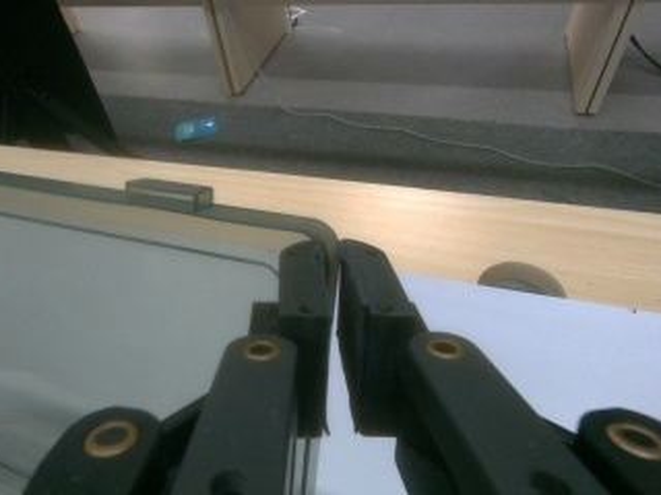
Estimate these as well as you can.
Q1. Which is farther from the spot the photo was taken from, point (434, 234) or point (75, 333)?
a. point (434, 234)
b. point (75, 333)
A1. a.

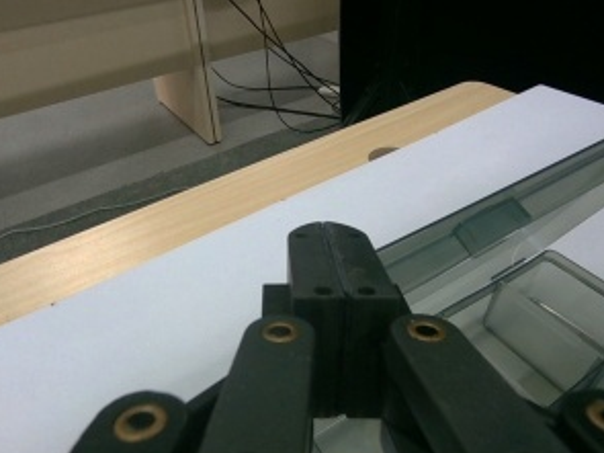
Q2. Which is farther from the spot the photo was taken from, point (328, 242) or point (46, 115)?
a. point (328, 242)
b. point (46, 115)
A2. b.

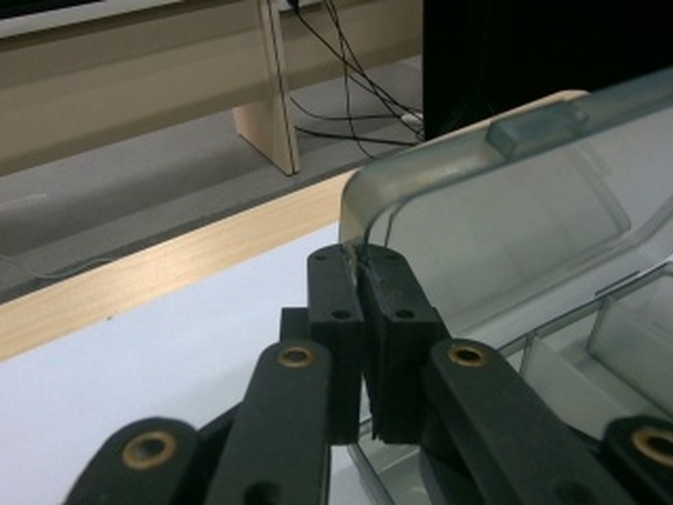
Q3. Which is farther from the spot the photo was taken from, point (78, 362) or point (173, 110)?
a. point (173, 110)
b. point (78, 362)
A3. a.

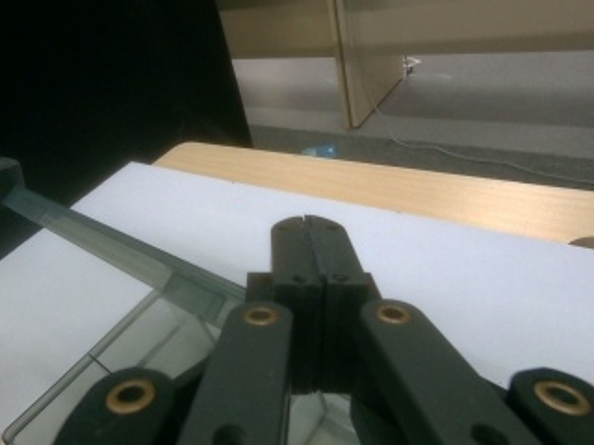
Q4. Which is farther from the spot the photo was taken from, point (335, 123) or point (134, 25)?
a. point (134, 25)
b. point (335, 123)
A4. b.

